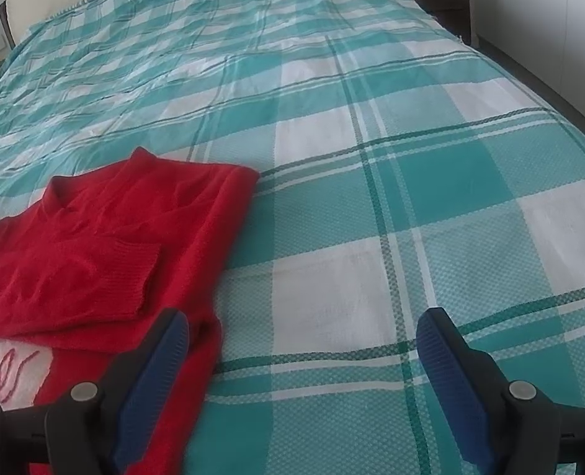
Query: What's the distance between the surface at [217, 402] and the surface at [9, 391]?
(A) 5.2 cm (B) 18.0 cm (C) 33.7 cm (D) 9.7 cm
Result: (B)
Query: For this image, determine the depth of the surface at [495, 5].
(A) 64.6 cm (B) 91.9 cm (C) 185.9 cm (D) 130.7 cm
Result: (D)
Query: The surface at [492, 84] is how far from the surface at [56, 232]?
(A) 14.9 cm (B) 47.7 cm (C) 32.4 cm (D) 22.0 cm
Result: (B)
Query: what is distance of the surface at [223, 362] to the camera
(A) 22.5 cm (B) 11.4 cm
Result: (A)
Query: From the surface at [475, 282], how far is the surface at [223, 362]?
(A) 16.0 cm (B) 23.5 cm
Result: (A)
